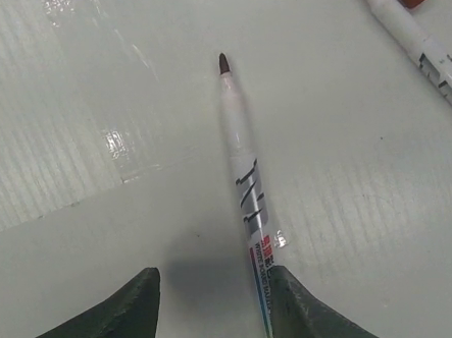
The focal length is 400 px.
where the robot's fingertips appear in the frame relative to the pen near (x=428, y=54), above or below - below
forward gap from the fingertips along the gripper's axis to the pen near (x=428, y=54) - 2.1 in
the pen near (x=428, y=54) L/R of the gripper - right
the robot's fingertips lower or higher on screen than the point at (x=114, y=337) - higher
